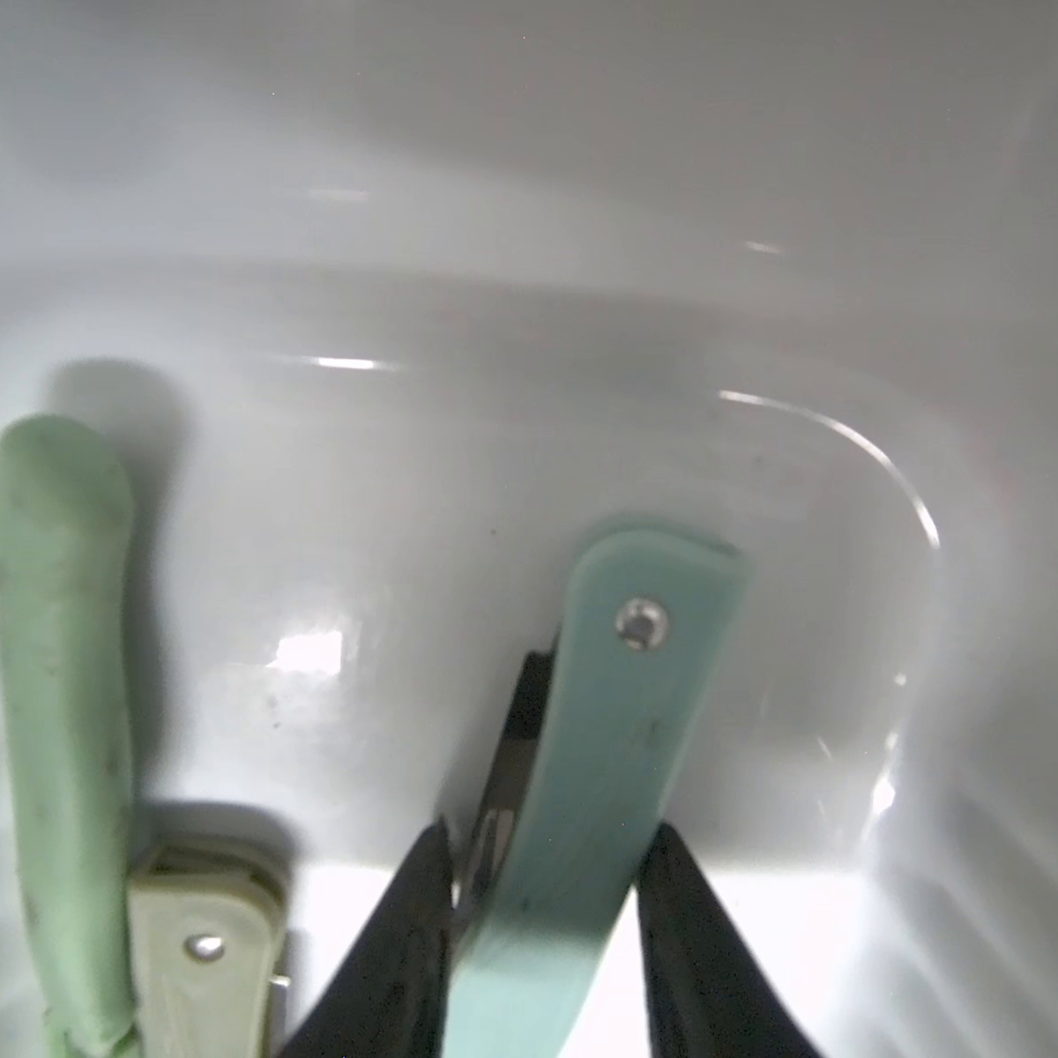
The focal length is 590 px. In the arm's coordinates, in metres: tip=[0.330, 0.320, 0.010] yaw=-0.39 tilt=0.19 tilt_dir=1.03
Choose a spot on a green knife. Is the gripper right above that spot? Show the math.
Green knife: at (63, 686)
Spot straight below the gripper: (557, 857)
Error right in the picture: about -0.061 m
Error up in the picture: about 0.037 m
Picture right, in the arm's axes = (cos(yaw), sin(yaw)) = (cos(-0.39), sin(-0.39)) = (0.925, -0.380)
Picture up, in the arm's axes = (-sin(yaw), cos(yaw)) = (0.380, 0.925)
Move = error right * picture right + error up * picture up = -0.061 * (0.925, -0.380) + 0.037 * (0.380, 0.925) = (-0.042, 0.057) m
Goal = tip + move = (0.330, 0.320) + (-0.042, 0.057) = (0.288, 0.377) m
Distance to move = sqrt((-0.042)^2 + 0.057^2) = 0.071 m
Lined up (within 0.02 m)? 0.071 >= 0.02, so no
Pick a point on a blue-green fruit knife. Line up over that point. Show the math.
Blue-green fruit knife: at (605, 733)
Spot straight below the gripper: (557, 857)
Error right in the picture: about 0.006 m
Error up in the picture: about 0.028 m
Picture right, in the arm's axes = (cos(yaw), sin(yaw)) = (cos(-0.39), sin(-0.39)) = (0.925, -0.380)
Picture up, in the arm's axes = (-sin(yaw), cos(yaw)) = (0.380, 0.925)
Move = error right * picture right + error up * picture up = 0.006 * (0.925, -0.380) + 0.028 * (0.380, 0.925) = (0.016, 0.024) m
Goal = tip + move = (0.330, 0.320) + (0.016, 0.024) = (0.346, 0.344) m
Distance to move = sqrt(0.016^2 + 0.024^2) = 0.029 m
Lined up before the move (within 0.02 m)? 0.029 >= 0.02, so no
